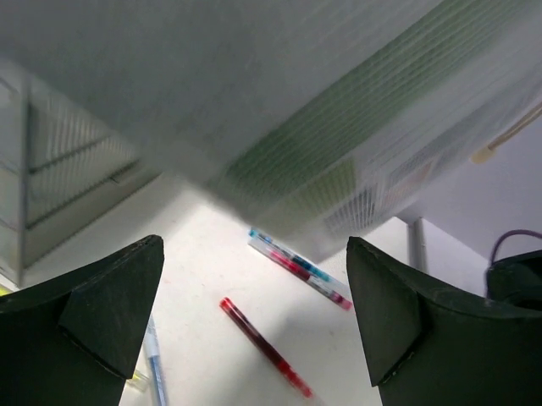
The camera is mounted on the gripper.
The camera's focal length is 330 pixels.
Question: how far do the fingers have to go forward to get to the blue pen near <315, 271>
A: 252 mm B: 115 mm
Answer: B

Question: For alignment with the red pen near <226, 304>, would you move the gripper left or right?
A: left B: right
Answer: A

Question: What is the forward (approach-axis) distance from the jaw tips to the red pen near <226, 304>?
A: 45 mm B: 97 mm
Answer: A

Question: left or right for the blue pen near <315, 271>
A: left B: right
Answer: B

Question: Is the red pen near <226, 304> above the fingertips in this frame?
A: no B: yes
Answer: A

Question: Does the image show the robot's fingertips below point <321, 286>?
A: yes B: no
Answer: B

